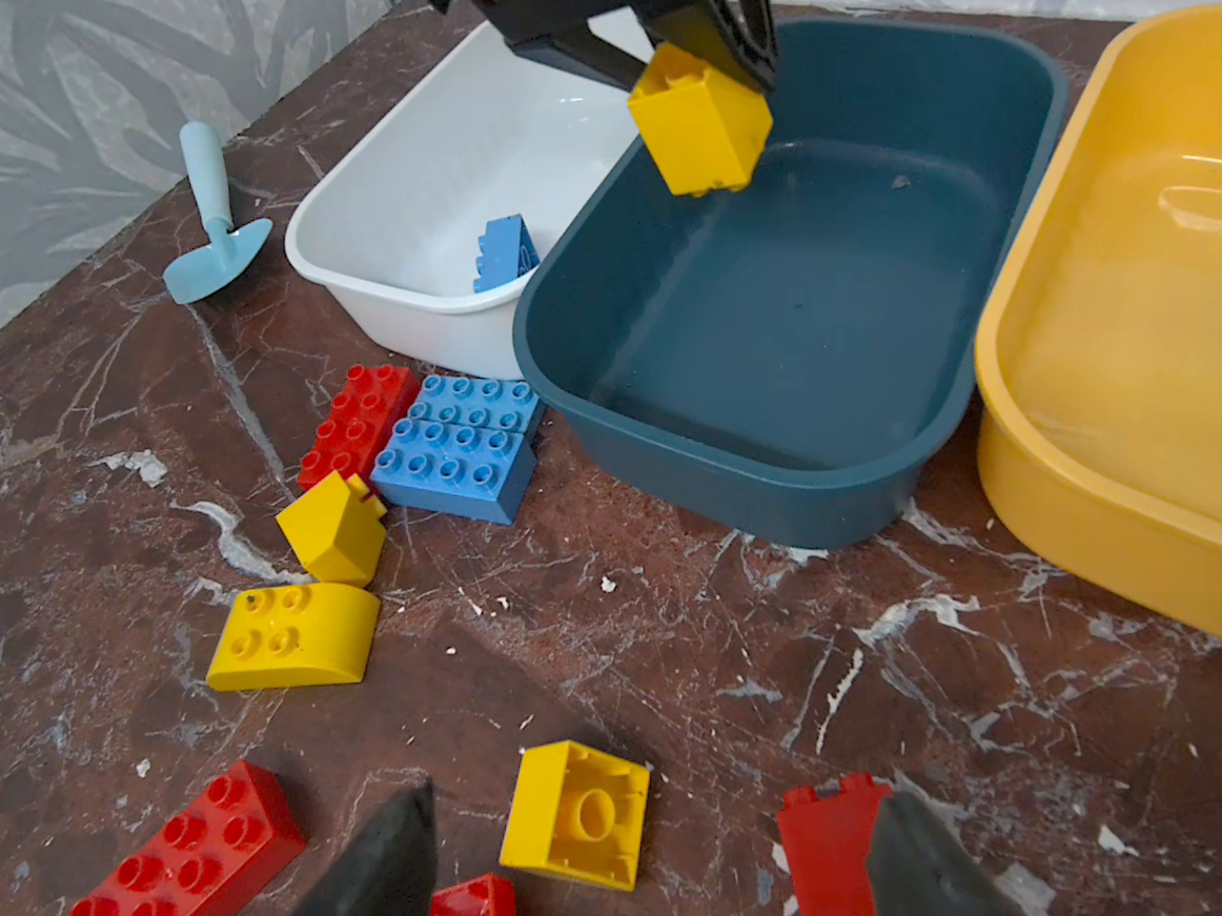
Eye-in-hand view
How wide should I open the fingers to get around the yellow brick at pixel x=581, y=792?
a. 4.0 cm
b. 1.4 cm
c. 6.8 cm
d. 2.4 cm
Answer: a
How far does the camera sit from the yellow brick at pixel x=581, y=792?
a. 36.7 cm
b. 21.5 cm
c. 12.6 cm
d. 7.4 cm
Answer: b
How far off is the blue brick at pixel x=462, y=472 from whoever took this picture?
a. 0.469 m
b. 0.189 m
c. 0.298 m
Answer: c
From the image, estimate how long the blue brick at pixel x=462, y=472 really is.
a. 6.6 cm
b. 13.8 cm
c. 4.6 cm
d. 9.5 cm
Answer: a
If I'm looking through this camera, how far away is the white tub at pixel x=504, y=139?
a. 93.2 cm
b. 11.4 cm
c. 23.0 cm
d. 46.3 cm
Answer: d
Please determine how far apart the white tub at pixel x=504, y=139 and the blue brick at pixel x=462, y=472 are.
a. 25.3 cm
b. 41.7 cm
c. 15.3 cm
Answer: a
